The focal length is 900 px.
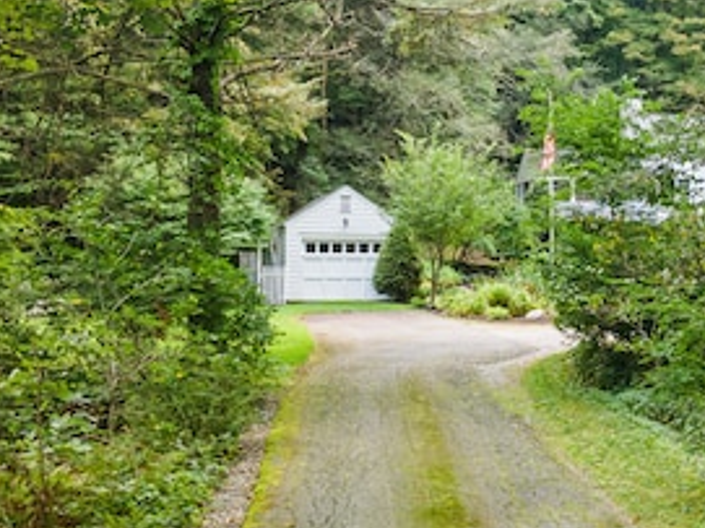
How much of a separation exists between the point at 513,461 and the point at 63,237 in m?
4.45

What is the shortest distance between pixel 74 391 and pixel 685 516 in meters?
4.73

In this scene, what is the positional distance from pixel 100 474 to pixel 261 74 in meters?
8.42

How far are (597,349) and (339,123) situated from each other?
21699mm

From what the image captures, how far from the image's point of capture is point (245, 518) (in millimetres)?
6861

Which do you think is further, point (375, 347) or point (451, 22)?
point (375, 347)

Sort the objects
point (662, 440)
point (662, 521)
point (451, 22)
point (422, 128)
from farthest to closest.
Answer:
point (422, 128), point (451, 22), point (662, 440), point (662, 521)

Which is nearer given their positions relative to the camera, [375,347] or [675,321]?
[675,321]

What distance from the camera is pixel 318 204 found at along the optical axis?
28560mm

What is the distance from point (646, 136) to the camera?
35.2 ft

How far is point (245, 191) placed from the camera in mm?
19680

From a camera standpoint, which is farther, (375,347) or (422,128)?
(422,128)

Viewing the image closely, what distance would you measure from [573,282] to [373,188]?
20176 mm

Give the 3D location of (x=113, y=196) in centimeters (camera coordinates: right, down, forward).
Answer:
(-247, -72, 991)

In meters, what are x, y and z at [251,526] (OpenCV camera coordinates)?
(-0.70, 1.90, 6.67)

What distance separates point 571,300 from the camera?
11.2 meters

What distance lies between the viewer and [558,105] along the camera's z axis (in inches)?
453

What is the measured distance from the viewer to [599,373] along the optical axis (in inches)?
441

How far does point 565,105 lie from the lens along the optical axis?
37.2 ft

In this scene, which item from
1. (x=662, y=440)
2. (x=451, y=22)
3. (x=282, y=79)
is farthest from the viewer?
(x=282, y=79)

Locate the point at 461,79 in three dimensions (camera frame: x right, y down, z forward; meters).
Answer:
(3.62, -6.02, 28.82)

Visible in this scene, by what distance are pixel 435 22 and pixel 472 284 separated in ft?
47.8

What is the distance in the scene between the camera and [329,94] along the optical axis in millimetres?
30827
